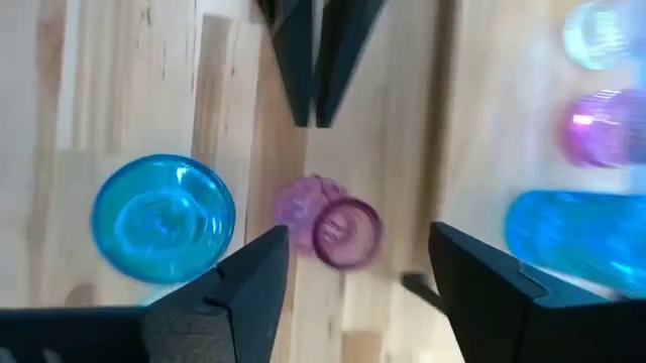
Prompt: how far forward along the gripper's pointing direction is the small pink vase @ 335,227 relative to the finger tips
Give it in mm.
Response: Approximately 47 millimeters.

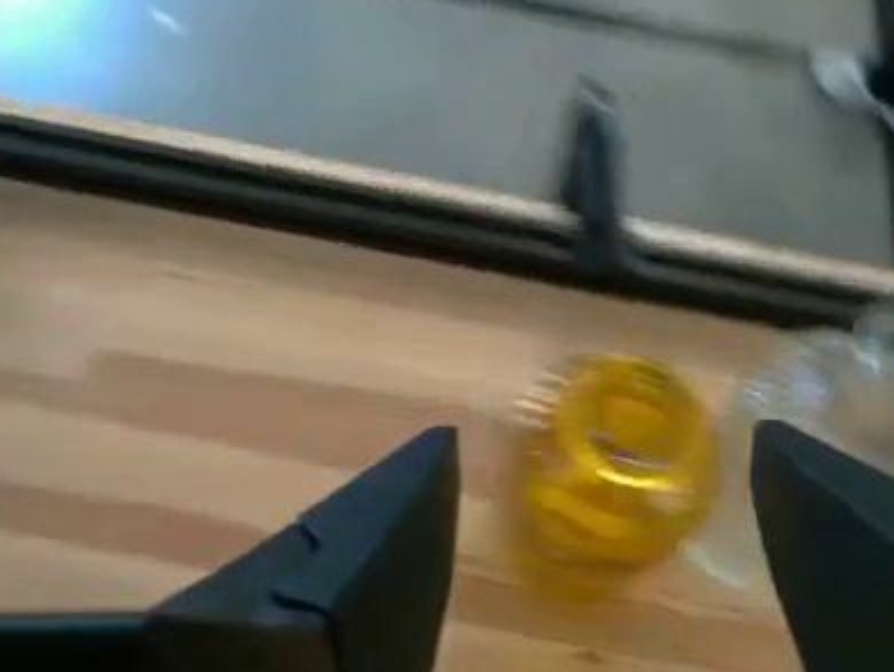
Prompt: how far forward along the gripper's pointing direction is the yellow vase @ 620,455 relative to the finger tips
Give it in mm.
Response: Approximately 77 millimeters.

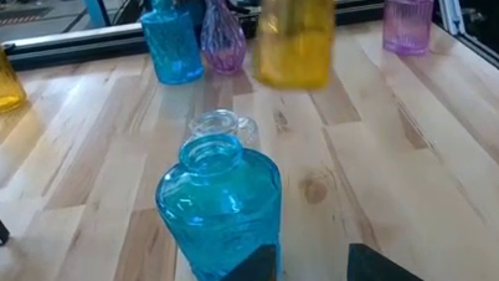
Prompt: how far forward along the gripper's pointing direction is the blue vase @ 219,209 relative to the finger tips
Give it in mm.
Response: Approximately 93 millimeters.

